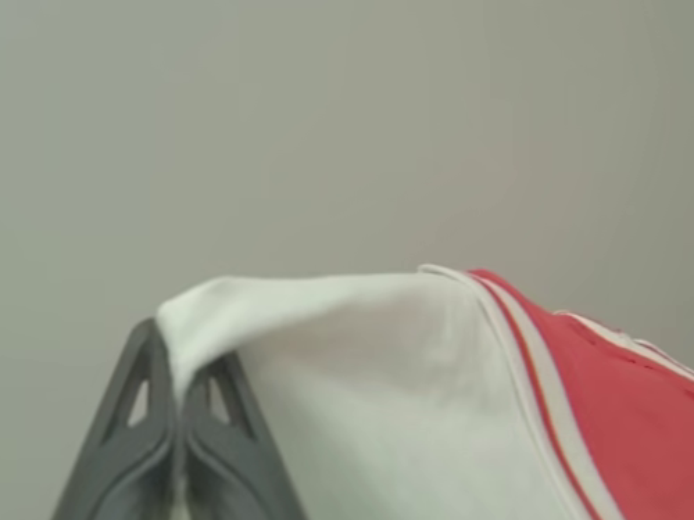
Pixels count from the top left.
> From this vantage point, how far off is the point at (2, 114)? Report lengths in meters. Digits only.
0.290
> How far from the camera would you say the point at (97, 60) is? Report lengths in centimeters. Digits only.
30.6
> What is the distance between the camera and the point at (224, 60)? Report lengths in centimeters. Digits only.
32.9
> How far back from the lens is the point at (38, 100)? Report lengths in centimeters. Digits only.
29.6
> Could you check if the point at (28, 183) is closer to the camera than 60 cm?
Yes
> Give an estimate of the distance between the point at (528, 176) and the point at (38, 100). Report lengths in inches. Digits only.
9.9
